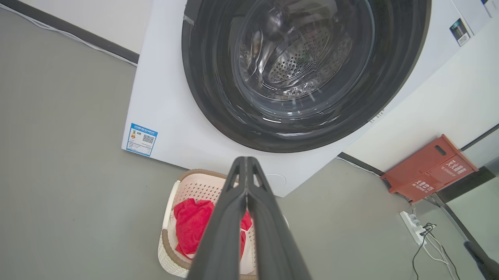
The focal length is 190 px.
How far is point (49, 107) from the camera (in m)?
0.548
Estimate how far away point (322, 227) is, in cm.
87.7
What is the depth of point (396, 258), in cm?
104.8
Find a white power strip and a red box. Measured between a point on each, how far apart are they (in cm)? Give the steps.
White power strip: pixel (409, 219), depth ≈ 142.8 cm
Red box: pixel (437, 165), depth ≈ 143.0 cm
Difference in the image plane ≈ 46.8 cm
Depth difference = 143.0 − 142.8 = 0.2 cm
Straight-line distance = √(difference in the image plane² + depth difference²) = √(46.8² + 0.2²) = 46.8 cm
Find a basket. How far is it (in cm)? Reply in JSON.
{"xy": [200, 183], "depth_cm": 54.5}
